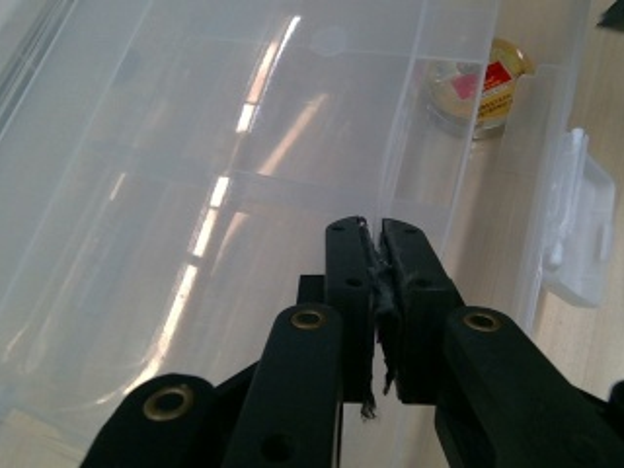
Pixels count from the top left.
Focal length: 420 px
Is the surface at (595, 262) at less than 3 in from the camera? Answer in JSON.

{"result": false}

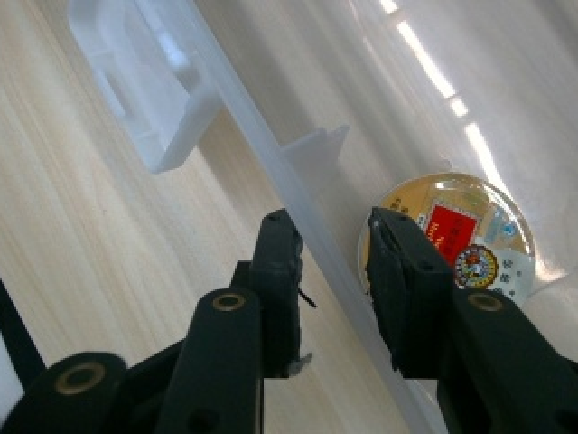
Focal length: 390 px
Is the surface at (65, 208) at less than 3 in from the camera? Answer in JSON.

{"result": false}

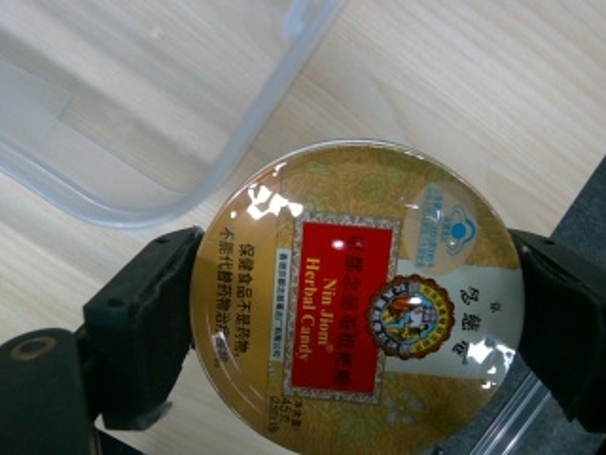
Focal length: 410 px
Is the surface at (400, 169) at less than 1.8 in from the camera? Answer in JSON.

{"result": false}

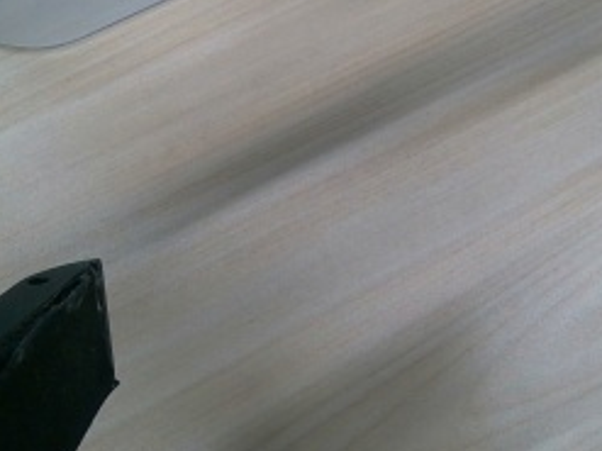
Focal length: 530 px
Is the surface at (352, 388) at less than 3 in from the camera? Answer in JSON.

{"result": false}

